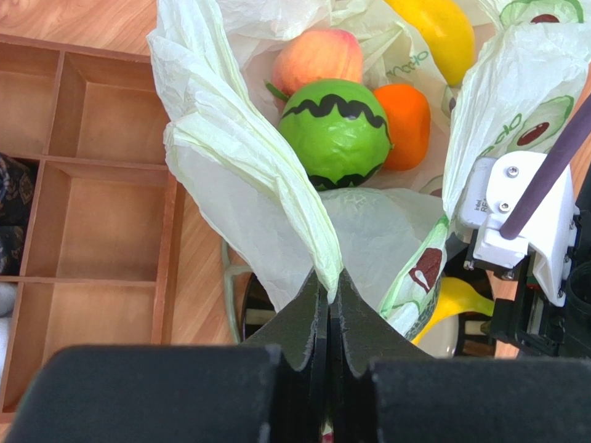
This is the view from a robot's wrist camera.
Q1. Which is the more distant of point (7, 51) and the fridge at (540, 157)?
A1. The camera can't see the fridge from here.

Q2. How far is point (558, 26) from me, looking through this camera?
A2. That's 18.7 cm.

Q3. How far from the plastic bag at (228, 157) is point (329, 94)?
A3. Looks like 15.5 cm.

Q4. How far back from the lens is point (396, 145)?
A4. 32.0 cm, roughly.

